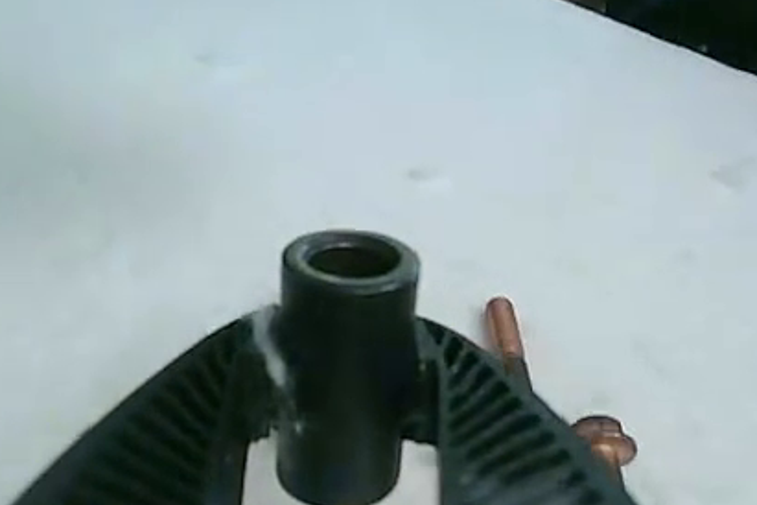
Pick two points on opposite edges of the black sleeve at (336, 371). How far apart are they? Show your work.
Physical size: about 2.2 cm
Edge pixels: (267, 371), (419, 371)
Size in the image = 419 - 267 = 152 px
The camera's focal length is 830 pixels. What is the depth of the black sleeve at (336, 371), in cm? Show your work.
Depth = focal length * physical size / size in the image = 830 * 2.2 / 152 = 12.0 cm
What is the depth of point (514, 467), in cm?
9.5
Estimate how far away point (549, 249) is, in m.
0.315
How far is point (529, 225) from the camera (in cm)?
32.5
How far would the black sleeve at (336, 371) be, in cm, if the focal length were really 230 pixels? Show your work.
Depth = focal length * physical size / size in the image = 230 * 2.2 / 152 = 3.3 cm
